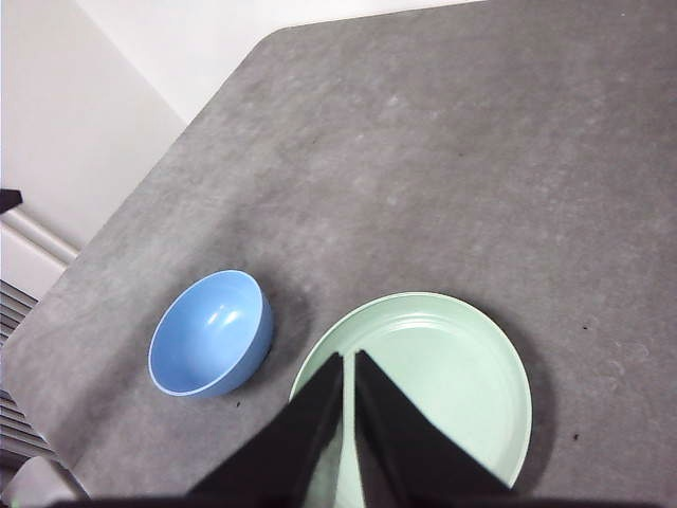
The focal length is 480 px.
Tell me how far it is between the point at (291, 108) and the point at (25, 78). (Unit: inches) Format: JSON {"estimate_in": 33.4}
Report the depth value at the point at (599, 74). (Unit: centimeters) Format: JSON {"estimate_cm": 49.4}
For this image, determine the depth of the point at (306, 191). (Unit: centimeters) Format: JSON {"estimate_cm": 60.9}
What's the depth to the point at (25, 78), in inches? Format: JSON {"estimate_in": 46.1}
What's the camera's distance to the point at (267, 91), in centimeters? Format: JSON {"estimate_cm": 81.1}
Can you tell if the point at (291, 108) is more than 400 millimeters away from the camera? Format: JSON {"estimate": true}
